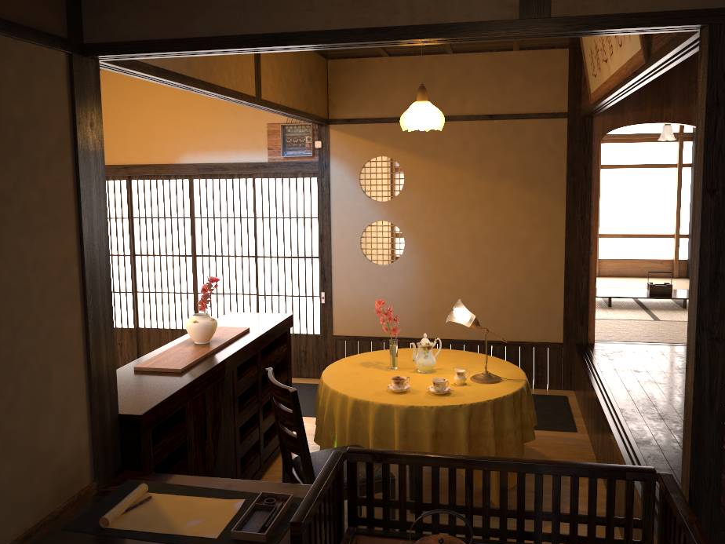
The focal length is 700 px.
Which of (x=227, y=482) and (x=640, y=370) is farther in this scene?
(x=640, y=370)

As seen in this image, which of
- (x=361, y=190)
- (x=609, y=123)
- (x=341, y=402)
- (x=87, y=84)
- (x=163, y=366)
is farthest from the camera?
(x=361, y=190)

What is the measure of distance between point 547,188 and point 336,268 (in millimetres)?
2068

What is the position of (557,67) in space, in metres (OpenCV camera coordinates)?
(1.69, -1.78, 5.99)

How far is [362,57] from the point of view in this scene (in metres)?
6.30

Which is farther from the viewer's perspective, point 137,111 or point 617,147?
point 617,147

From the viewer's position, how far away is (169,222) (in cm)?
919

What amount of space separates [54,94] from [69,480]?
4.76ft

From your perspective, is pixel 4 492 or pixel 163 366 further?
pixel 163 366

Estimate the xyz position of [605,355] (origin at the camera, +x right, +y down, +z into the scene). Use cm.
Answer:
(203, 70, 584)

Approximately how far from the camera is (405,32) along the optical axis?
243 cm

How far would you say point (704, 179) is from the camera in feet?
7.55

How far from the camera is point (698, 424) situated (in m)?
2.41

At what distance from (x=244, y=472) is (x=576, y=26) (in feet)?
10.3

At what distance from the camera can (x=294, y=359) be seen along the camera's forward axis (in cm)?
686

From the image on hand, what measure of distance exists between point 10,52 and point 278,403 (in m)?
2.02

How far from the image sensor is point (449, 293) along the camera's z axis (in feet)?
21.2

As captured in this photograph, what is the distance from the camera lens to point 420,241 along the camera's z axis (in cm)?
644

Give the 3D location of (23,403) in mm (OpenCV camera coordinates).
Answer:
(-1170, 454, 2410)

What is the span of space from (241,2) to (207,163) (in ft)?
14.2

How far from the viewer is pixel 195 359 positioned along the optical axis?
377cm

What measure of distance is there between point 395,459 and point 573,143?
14.0 feet

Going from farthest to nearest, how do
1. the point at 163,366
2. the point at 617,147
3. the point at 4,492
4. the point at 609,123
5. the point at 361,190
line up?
the point at 617,147 > the point at 361,190 > the point at 609,123 > the point at 163,366 > the point at 4,492
